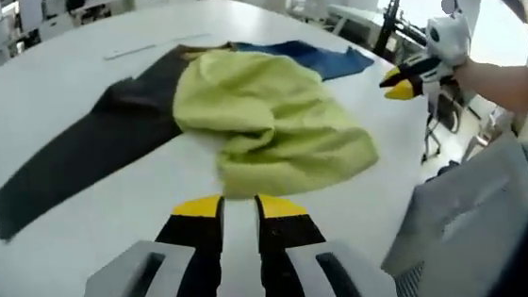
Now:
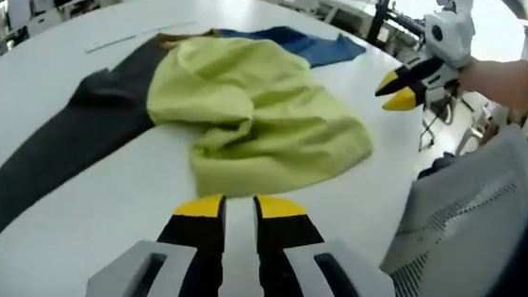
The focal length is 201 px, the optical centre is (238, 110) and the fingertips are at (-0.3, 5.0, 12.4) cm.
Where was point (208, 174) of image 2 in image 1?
[234, 177]
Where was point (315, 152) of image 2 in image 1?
[327, 158]
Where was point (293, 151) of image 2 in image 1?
[308, 157]
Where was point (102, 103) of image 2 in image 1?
[127, 110]
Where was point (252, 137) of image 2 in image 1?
[272, 144]
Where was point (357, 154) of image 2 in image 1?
[364, 160]
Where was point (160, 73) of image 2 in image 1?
[184, 83]
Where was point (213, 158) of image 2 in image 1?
[238, 163]
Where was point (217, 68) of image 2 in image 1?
[237, 80]
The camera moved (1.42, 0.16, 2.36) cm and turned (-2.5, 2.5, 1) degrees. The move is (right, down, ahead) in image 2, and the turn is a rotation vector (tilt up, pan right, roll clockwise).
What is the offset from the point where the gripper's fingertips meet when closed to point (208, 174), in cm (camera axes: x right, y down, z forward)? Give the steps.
In image 1: (234, 177)
Lens distortion: too large to triangulate
Depth by eye ~ 15.6 cm
Right of the camera ~ -2.4 cm
Down from the camera ~ 5.2 cm
Offset = (right, down, depth) - fingertips = (-2.4, 5.2, 15.6) - (-0.3, 5.0, 12.4) = (-2.1, 0.2, 3.2) cm
Would the fingertips close on that exact spot? no
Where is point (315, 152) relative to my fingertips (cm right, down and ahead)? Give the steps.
In image 1: (327, 158)
Lens distortion: small
With the camera's turn undone = (327, 158) rotated by (2.5, -2.5, -1) degrees = (317, 147)
Disparity in y = 147 - 152 = -5 px, too small to triangulate
Depth by eye ~ 18.2 cm
Right of the camera ~ 7.5 cm
Down from the camera ~ 4.0 cm
Offset = (right, down, depth) - fingertips = (7.5, 4.0, 18.2) - (-0.3, 5.0, 12.4) = (7.8, -1.0, 5.8) cm
Would the fingertips close on that exact spot? no
